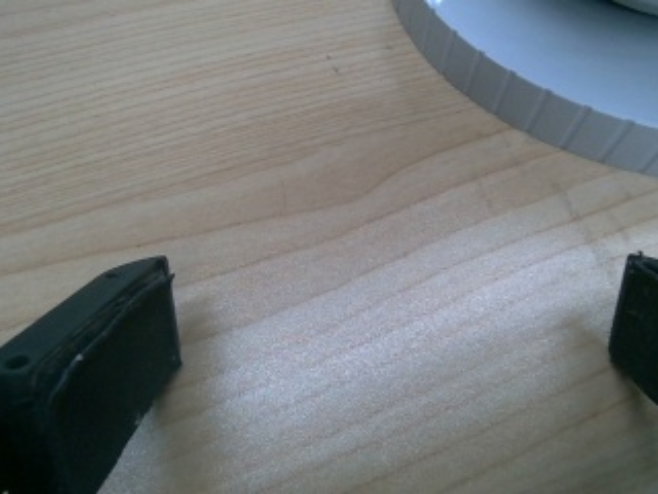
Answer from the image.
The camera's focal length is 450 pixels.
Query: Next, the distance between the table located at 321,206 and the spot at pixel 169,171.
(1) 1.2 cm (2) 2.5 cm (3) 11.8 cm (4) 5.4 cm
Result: 4
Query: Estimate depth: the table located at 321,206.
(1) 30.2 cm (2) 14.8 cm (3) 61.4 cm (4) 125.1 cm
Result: 2
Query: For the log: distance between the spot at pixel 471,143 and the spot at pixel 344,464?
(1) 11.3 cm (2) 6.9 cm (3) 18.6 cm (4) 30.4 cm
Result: 1
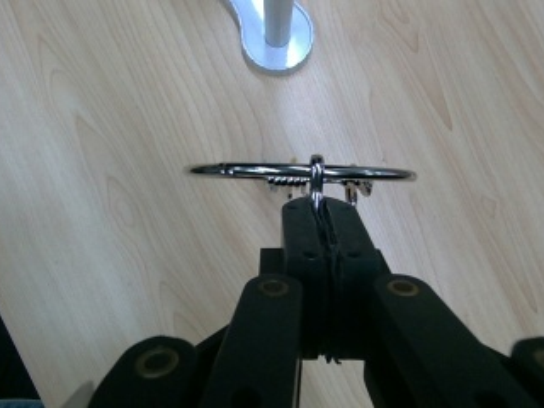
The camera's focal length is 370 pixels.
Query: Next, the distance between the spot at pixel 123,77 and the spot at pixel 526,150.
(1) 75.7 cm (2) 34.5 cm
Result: 2
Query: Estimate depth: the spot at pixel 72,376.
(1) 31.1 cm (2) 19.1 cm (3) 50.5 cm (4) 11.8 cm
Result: 1
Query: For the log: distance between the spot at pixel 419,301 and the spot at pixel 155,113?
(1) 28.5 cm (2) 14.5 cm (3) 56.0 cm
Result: 1
